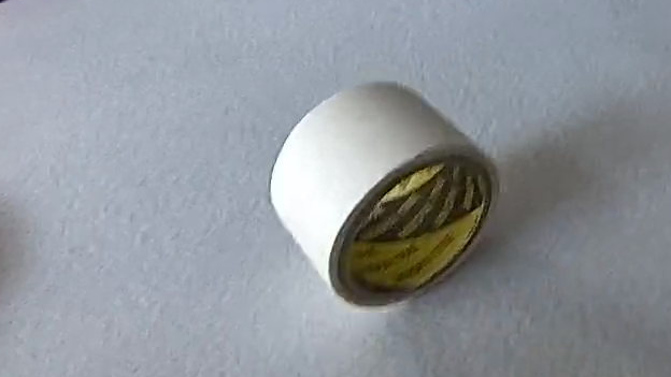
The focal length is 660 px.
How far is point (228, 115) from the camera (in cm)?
22.6
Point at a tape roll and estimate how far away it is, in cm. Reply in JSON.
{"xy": [382, 192], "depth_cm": 13.7}
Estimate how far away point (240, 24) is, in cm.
26.7
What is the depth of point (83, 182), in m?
0.208
